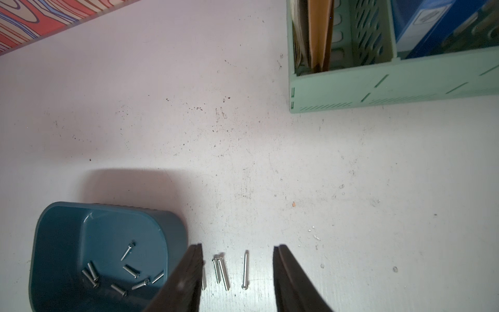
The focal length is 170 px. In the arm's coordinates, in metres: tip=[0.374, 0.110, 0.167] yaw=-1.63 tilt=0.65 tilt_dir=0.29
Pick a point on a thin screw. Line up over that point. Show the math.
Thin screw: pixel (132, 244)
Where the gripper would land: (271, 210)
Gap right in the image ≈ -0.230 m
Gap up in the image ≈ -0.061 m
Image right, in the arm's axes = (cos(yaw), sin(yaw)) = (cos(-1.63), sin(-1.63)) = (-0.059, -0.998)
Image up, in the arm's axes = (-sin(yaw), cos(yaw)) = (0.998, -0.059)
Move = gap right × image right + gap up × image up = -0.230 × (-0.059, -0.998) + (-0.061) × (0.998, -0.059) = (-0.047, 0.233) m
New position = tip + move = (0.374, 0.110) + (-0.047, 0.233) = (0.327, 0.343) m
Distance to move = √((-0.047)² + 0.233²) = 0.238 m
Lined up before moving (within 0.02 m)? 0.238 ≥ 0.02, so no
